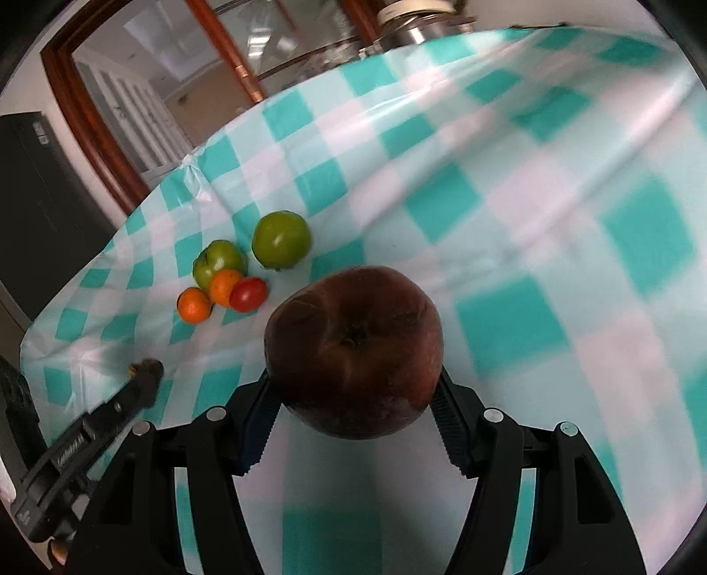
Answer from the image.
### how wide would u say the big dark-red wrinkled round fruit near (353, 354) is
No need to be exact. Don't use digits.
six centimetres

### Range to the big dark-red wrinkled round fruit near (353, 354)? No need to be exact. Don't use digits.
eight centimetres

